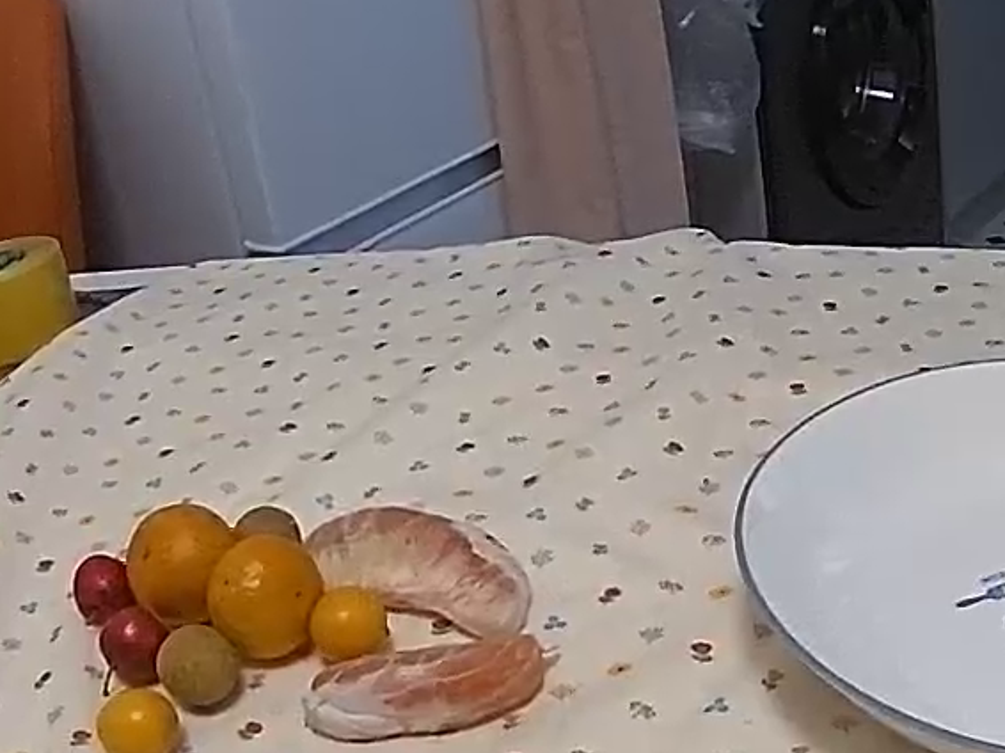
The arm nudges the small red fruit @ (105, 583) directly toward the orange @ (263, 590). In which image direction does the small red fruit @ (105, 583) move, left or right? right
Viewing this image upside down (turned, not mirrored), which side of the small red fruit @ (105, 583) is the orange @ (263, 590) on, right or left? left
